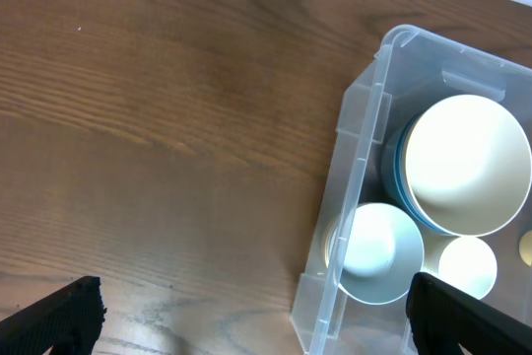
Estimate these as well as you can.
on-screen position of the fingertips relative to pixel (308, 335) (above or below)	above
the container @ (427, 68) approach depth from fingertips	337 millimetres
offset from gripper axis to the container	right: 220 millimetres, up: 22 millimetres
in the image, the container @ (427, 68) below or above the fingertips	above
